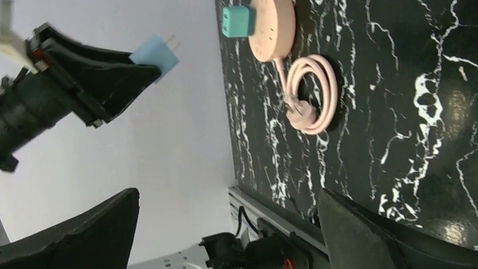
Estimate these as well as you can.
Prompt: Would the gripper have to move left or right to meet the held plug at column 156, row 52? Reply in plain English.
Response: With the gripper as reference, the held plug at column 156, row 52 sits to the left.

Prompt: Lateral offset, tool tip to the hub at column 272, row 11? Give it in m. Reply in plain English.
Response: Seen from the wrist camera, the hub at column 272, row 11 is offset from the fingertips by 0.059 meters right.

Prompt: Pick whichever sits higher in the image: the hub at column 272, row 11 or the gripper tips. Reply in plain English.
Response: The hub at column 272, row 11 is higher in the image.

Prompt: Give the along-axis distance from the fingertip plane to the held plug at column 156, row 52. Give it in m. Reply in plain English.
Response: The axial distance from the jaws to the held plug at column 156, row 52 is 0.243 meters.

